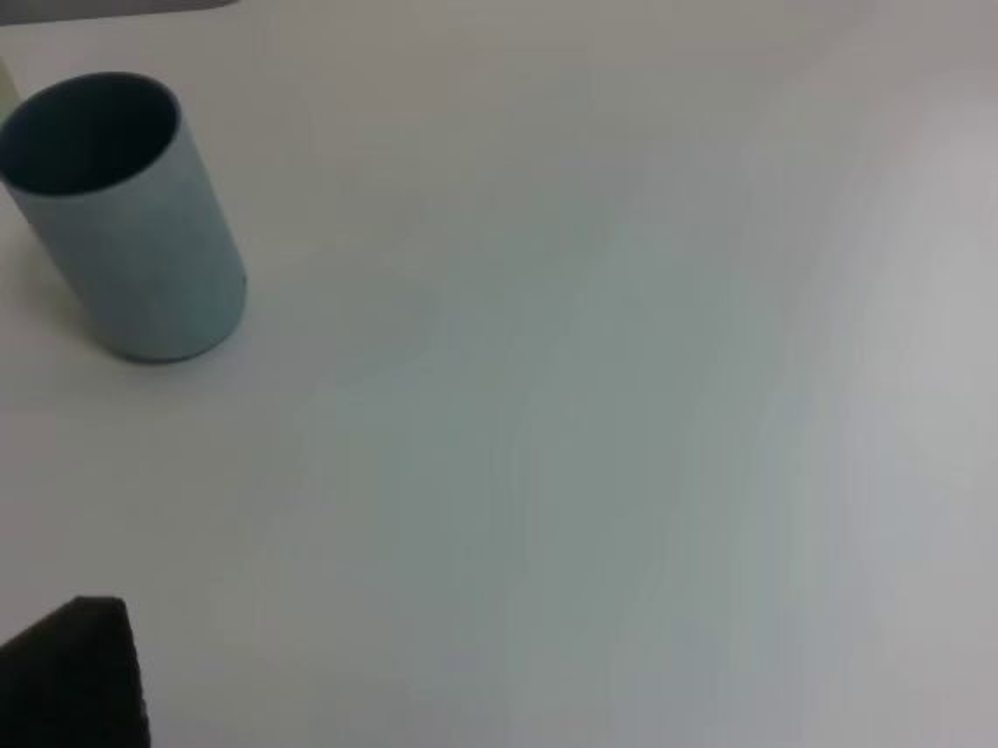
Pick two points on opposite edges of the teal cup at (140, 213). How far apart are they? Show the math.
Actual span ≈ 6.3 cm
Edges: (47, 251), (210, 186)
Span in pixels = sqrt((210 - 47)^2 + (251 - 186)^2) = 175 px
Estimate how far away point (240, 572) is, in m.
0.38
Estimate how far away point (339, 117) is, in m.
0.53
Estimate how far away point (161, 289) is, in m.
0.41
